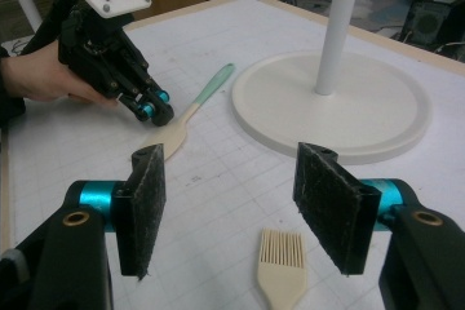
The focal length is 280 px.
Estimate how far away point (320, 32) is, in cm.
45.5
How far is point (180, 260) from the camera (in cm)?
20.4
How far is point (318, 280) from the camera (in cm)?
18.4
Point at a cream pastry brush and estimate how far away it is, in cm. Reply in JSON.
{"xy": [282, 266], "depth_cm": 18.6}
